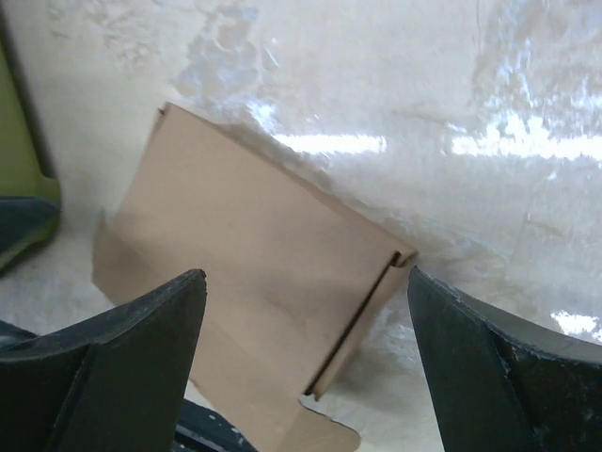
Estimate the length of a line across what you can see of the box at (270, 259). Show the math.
True size ≈ 13.7 cm
Edge pixels: (195, 382), (315, 188)
Size in the image = √((315 − 195)² + (382 − 188)²) = 228 px
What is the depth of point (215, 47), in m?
0.28
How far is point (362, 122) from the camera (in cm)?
22.9
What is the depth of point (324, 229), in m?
0.19
